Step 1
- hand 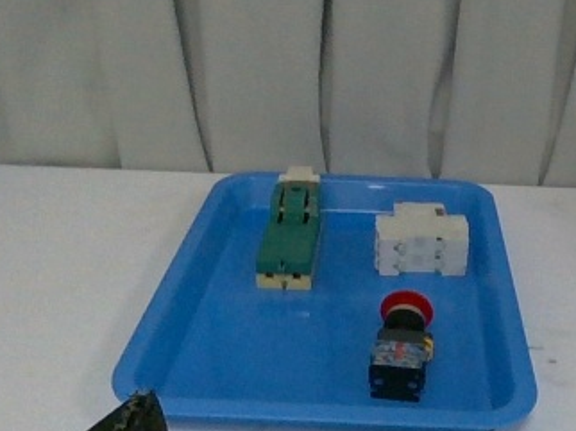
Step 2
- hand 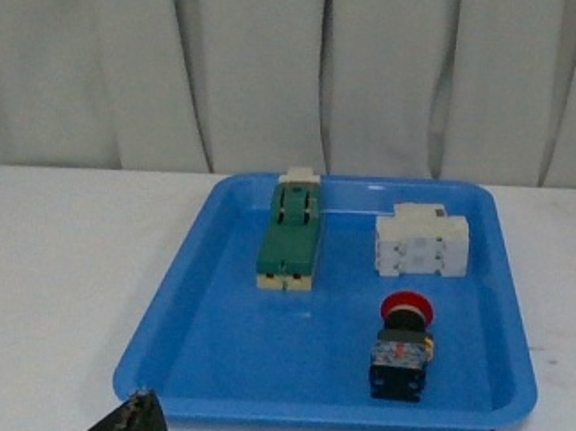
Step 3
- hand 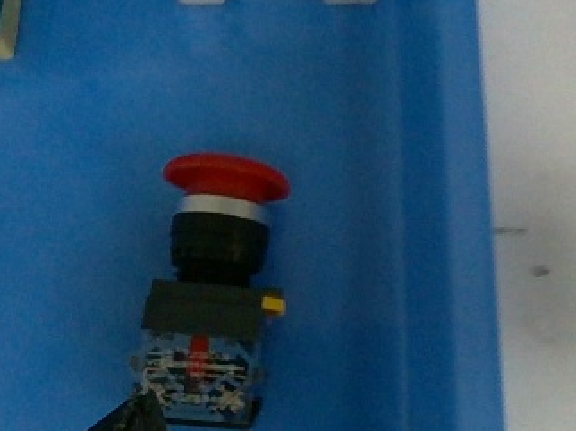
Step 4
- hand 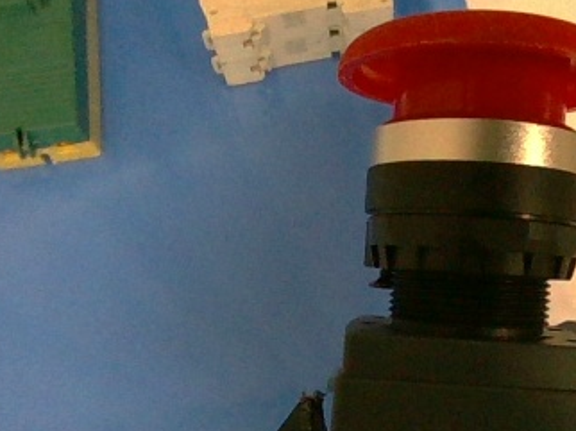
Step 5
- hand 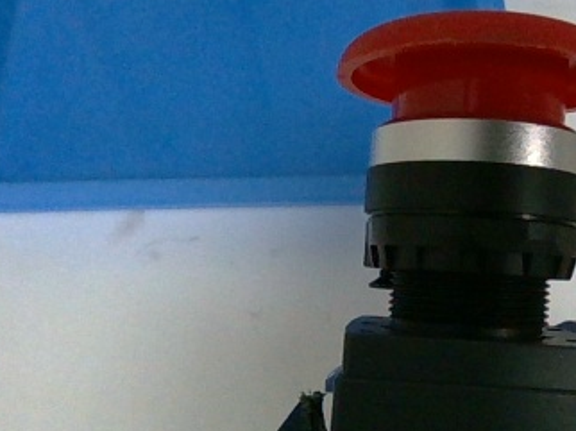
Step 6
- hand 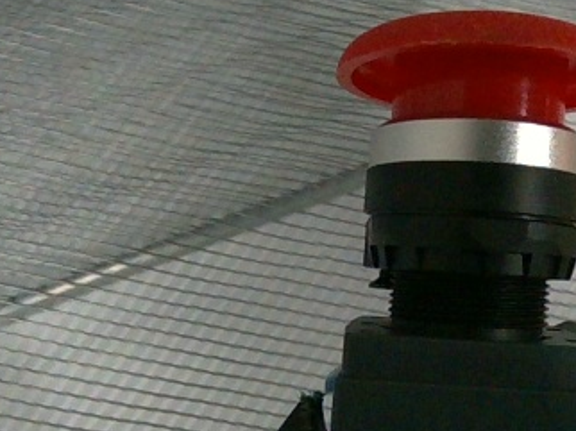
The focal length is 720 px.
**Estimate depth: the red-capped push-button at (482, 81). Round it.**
0.08 m

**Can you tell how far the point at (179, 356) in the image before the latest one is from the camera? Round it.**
0.30 m

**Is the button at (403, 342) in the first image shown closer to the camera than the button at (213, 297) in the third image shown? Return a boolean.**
False

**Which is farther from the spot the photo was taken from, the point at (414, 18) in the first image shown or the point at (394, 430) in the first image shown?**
The point at (414, 18) in the first image shown

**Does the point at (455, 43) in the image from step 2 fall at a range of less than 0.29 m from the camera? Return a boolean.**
False

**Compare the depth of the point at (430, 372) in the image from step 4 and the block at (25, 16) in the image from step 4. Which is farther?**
The block at (25, 16) in the image from step 4

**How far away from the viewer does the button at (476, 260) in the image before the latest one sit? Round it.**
0.08 m

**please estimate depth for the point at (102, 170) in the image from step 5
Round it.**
0.34 m

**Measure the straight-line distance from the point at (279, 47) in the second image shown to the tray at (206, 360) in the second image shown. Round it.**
0.31 m

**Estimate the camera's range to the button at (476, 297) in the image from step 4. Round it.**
0.08 m

